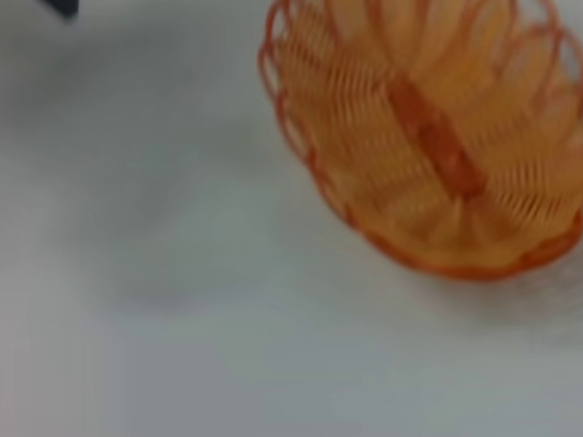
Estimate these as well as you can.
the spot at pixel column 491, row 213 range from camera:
0.373 metres
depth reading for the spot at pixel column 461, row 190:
0.382 metres
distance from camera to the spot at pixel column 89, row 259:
0.405 metres
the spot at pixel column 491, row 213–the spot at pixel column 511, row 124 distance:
0.045 metres
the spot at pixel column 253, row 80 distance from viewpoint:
0.438 metres
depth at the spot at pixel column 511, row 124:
0.391 metres
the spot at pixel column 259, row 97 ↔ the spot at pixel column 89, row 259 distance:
0.108 metres
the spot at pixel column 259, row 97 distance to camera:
0.433 metres
